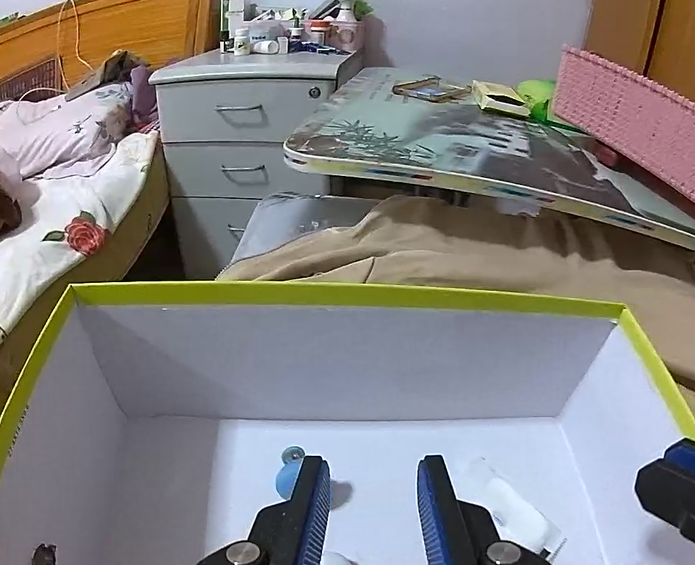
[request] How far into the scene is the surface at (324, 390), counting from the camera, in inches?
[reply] 8.8
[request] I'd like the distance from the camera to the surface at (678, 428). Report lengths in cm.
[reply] 14.3
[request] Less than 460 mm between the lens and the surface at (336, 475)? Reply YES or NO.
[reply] YES.
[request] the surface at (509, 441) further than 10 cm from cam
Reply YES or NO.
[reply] YES.
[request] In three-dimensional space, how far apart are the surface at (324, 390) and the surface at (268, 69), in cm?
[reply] 76.4
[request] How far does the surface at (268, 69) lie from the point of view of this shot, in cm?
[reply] 79.6
